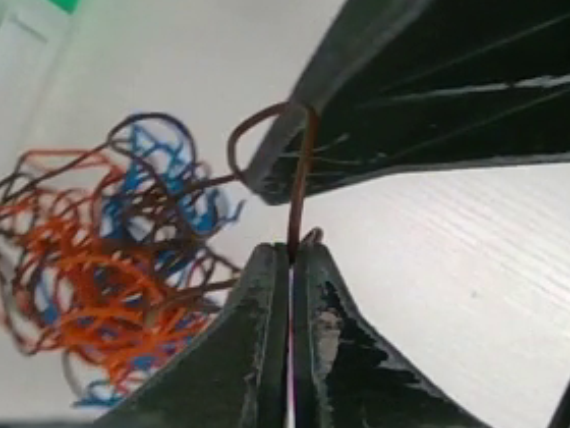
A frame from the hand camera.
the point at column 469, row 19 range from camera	145 millimeters
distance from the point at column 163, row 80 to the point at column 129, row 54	21 millimeters
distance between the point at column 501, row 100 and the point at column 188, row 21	278 millimeters
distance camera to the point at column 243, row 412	79 millimeters
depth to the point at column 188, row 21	416 millimeters
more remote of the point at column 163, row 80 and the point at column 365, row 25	The point at column 163, row 80
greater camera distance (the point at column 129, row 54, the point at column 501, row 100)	The point at column 129, row 54
